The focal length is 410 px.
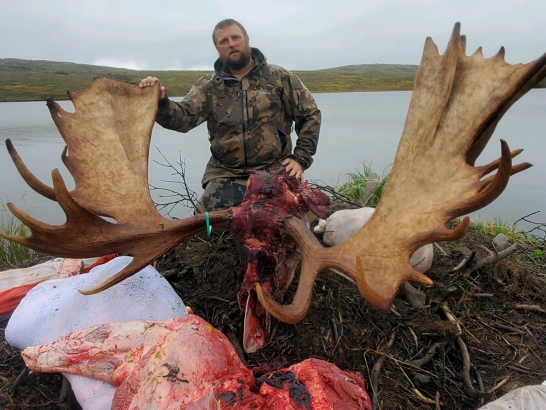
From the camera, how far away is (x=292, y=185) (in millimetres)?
2249

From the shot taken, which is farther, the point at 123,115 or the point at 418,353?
the point at 123,115

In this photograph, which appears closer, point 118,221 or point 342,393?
point 342,393

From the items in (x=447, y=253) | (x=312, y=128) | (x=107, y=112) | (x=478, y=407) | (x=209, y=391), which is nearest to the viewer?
(x=209, y=391)

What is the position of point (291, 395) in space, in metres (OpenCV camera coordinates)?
(0.06, 0.66, 1.42)

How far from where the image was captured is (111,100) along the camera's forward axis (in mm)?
2536

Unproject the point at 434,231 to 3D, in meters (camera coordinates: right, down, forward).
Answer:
(0.64, 0.10, 1.61)

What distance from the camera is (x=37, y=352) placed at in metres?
1.91

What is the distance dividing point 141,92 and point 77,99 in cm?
39

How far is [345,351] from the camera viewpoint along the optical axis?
212 cm

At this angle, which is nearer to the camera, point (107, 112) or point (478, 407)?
point (478, 407)

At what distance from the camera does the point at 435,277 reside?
2724 mm

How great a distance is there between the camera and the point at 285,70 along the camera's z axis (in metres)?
4.06

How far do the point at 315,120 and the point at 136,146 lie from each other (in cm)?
197

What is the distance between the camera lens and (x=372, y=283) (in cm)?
159

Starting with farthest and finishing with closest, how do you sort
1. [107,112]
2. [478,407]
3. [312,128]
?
[312,128]
[107,112]
[478,407]

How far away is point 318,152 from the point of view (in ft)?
25.1

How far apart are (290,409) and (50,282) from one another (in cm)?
176

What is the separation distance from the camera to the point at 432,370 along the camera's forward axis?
2094 mm

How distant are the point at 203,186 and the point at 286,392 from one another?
305cm

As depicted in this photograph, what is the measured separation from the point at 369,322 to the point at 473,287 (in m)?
0.84

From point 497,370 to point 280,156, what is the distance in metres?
2.57

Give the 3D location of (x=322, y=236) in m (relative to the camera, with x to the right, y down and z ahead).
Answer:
(0.37, 0.24, 3.04)
